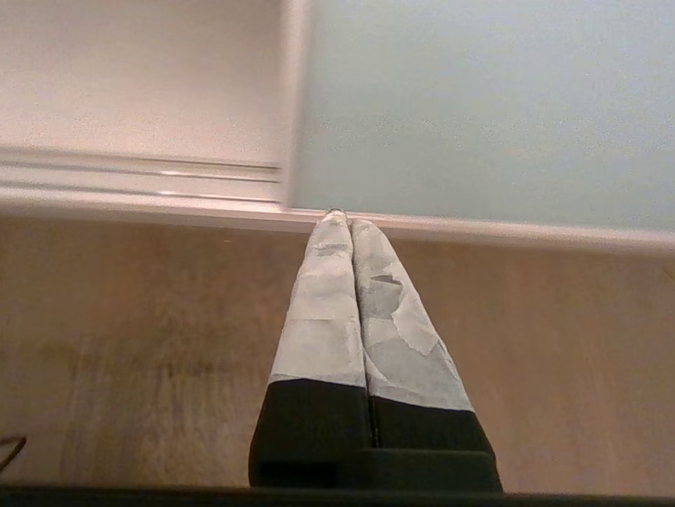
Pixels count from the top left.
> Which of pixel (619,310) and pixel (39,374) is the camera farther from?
pixel (619,310)
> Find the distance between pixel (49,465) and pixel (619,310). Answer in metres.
1.134
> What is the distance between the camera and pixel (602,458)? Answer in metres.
0.874
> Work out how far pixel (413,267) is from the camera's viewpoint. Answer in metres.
0.934
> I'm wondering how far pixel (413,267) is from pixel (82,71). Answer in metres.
0.773
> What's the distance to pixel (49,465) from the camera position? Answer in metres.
0.723
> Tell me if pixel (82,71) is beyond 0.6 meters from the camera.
Yes
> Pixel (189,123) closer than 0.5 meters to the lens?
No
